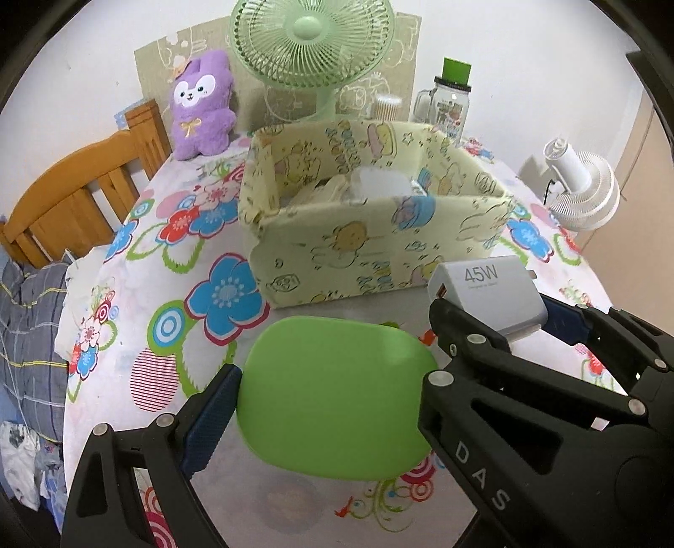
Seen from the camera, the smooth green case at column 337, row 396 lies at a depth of 10.1 cm.
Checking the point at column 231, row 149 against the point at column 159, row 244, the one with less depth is the point at column 159, row 244.
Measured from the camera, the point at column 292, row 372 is 10.5 cm away.
